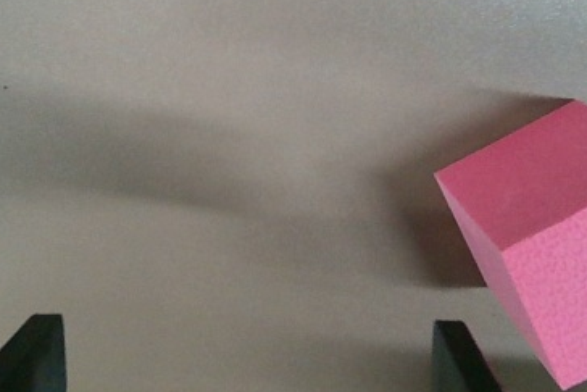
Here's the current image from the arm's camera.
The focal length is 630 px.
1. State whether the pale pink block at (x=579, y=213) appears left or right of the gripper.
I'm going with right.
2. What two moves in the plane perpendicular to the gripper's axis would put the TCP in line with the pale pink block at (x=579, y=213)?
Go 9.6 cm to the right and 3.1 cm up.
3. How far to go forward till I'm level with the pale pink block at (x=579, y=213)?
Roughly 2.3 cm.
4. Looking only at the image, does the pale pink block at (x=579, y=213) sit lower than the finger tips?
No.
